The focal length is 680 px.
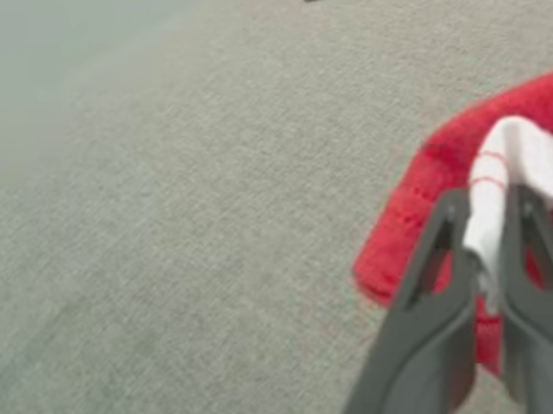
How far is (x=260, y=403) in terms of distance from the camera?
0.726 feet

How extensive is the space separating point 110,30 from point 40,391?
34.18 inches

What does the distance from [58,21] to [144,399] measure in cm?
88.2

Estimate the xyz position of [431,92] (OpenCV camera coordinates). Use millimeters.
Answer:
(68, -51, 294)

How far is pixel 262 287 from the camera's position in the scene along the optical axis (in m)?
0.255

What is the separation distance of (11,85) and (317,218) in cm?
85.8

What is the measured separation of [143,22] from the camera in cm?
109.3

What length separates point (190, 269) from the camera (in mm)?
283

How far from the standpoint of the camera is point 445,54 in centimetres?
31.7

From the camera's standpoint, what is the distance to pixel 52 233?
352 millimetres

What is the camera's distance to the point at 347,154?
28.7 cm

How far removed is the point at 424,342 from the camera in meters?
0.076

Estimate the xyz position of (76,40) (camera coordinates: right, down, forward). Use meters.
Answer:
(-0.277, -0.240, 1.051)

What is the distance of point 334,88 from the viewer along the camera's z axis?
1.095 feet

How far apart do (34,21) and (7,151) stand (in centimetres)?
63.0

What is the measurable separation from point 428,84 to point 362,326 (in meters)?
0.131

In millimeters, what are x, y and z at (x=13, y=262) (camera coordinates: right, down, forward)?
(-116, 24, 353)

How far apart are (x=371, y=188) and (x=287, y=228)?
35 millimetres
